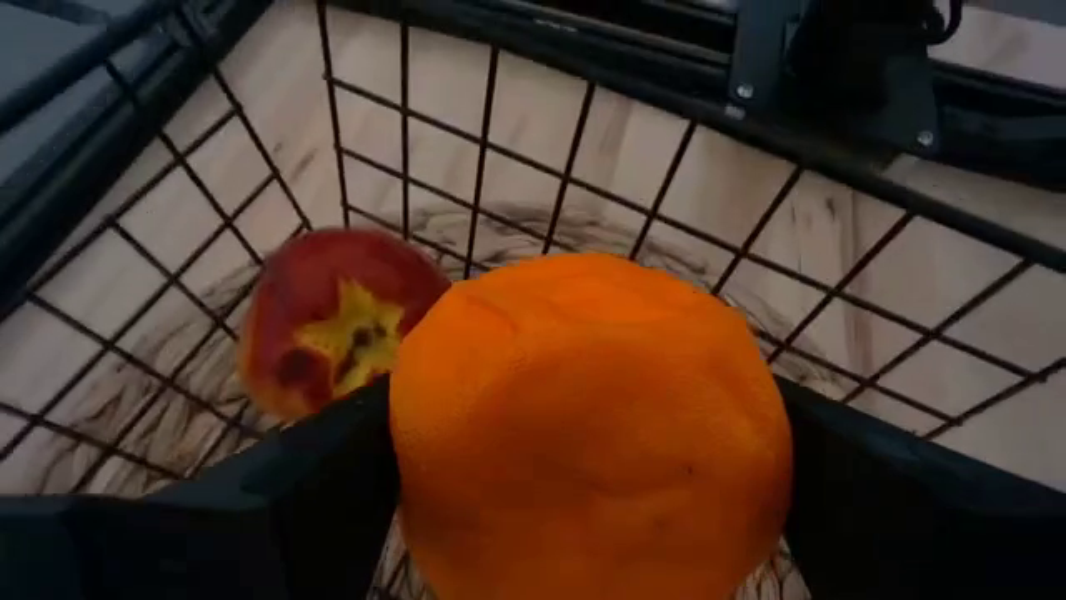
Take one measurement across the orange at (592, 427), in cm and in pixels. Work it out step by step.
Real size ≈ 6.5 cm
Edge pixels: (392, 427), (788, 427)
Size in pixels = 788 - 392 = 396 px
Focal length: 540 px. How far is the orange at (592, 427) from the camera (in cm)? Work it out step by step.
Depth = focal length * real size / size in pixels = 540 * 6.5 / 396 = 8.9 cm
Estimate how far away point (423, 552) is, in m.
0.09
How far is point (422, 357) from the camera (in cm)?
9.2
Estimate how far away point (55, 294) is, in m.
0.23
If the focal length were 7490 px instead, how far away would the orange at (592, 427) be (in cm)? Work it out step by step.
Depth = focal length * real size / size in pixels = 7490 * 6.5 / 396 = 122.9 cm
